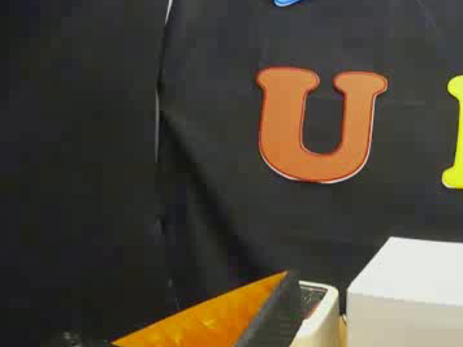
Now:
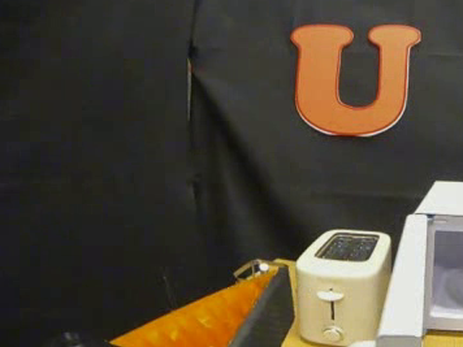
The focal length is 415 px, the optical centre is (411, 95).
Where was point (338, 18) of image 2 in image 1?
[305, 61]
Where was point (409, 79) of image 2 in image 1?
[373, 128]
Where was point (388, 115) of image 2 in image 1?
[350, 163]
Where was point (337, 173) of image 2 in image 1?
[300, 217]
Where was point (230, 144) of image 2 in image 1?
[197, 183]
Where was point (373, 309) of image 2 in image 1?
out of view
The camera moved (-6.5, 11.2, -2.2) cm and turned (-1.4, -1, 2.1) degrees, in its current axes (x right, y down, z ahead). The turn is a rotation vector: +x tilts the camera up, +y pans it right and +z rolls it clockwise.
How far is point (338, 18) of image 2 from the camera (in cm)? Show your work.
In image 1: (305, 61)
Lens distortion: too large to triangulate
Depth by eye ≈ 103.3 cm
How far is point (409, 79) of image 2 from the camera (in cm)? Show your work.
In image 1: (373, 128)
Lens distortion: too large to triangulate
Depth by eye ≈ 99.7 cm
